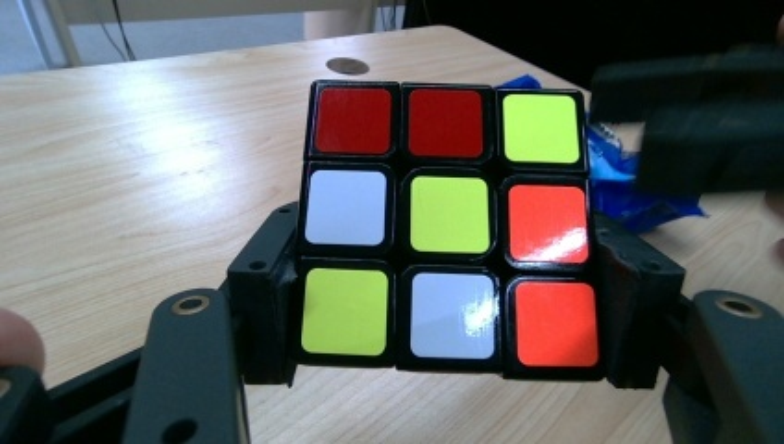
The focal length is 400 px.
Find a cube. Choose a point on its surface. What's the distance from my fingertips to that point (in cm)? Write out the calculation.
Where the fingertips would meet: pixel (427, 228), depth ~ 11.2 cm
Cube: pixel (446, 226), depth ~ 8.6 cm
Ahead = object depth - fingertip depth = 8.6 - 11.2 = -2.6 cm
Right of the fingertips ~ 0.2 cm
Down from the fingertips ~ -0.1 cm
Total distance = sqrt(ahead**2 + right**2 + down**2) = sqrt((-2.6)**2 + 0.2**2 + (-0.1)**2) = 2.6 cm
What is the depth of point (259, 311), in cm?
7.3
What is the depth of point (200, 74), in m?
0.392
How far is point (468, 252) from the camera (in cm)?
8.5
